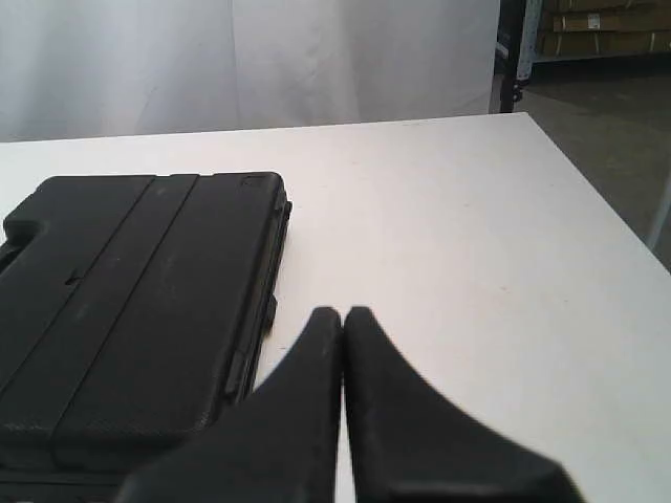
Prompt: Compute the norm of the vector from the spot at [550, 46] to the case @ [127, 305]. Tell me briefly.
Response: Around 286.9 centimetres.

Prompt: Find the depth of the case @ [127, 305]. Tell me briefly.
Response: Depth: 31.3 centimetres.

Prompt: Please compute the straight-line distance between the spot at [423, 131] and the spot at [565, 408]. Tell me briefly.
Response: 40.9 centimetres

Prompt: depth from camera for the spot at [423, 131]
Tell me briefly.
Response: 64.7 centimetres, roughly.

